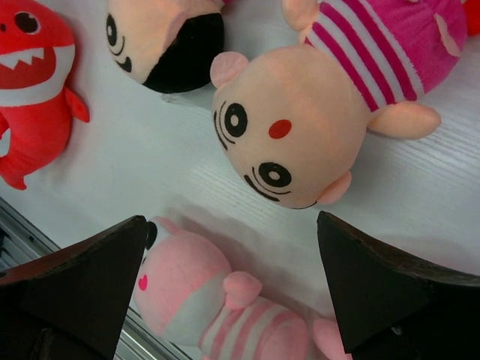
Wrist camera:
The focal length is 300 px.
In this wrist-camera shot, is the pink plush located at (294,110) to the right or the left of the red shark located at (39,106)?
Right.
If a person carried the pink plush located at (294,110) to the red shark located at (39,106), would they be moving it farther from the camera or closer to the camera?
Farther.
